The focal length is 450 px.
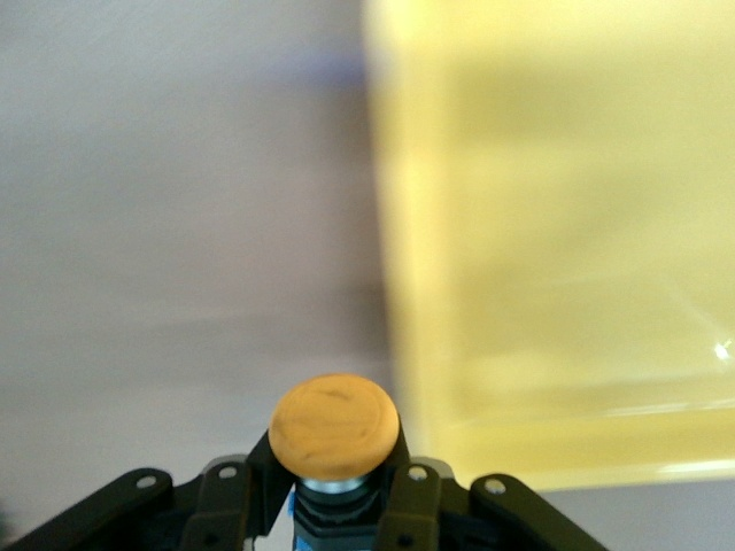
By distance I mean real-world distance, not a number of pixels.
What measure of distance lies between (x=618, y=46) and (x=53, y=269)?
25.1cm

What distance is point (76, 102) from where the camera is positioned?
0.166 m

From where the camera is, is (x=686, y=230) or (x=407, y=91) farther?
(x=686, y=230)

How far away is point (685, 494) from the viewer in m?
0.279

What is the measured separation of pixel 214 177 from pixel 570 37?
0.146 m

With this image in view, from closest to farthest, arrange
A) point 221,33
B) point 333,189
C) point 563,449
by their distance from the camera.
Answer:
point 221,33 → point 333,189 → point 563,449

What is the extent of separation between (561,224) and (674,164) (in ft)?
0.164

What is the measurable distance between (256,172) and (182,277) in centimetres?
6.2

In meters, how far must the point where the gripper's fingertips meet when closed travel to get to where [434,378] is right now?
0.078

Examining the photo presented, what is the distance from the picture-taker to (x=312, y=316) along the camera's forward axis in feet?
0.698

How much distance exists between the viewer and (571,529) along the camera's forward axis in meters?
0.095

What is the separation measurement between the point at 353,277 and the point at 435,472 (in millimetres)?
102

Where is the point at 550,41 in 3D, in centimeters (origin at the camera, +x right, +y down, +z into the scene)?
(6.6, -8.6, 16.1)

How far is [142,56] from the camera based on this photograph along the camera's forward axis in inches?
6.28

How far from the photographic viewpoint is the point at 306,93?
16.6cm

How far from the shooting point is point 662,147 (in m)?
0.180

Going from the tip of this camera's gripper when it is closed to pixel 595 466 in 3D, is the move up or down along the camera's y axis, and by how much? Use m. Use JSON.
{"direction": "down", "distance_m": 0.039}

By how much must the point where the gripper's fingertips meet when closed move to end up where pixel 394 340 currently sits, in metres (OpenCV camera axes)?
(0.023, -0.029, 0.056)

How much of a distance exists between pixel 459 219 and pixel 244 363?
128mm

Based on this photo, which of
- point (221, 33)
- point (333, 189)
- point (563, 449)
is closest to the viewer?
point (221, 33)

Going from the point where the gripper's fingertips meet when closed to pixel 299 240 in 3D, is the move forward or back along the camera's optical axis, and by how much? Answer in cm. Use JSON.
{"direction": "forward", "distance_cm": 3.0}

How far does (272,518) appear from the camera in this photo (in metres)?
0.126

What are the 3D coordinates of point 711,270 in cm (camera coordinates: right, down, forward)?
(16.0, -0.3, 20.6)

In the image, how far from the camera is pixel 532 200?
190 mm

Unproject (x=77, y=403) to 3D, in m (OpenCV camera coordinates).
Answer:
(-0.157, 0.068, 0.236)

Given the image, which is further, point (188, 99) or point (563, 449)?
point (563, 449)
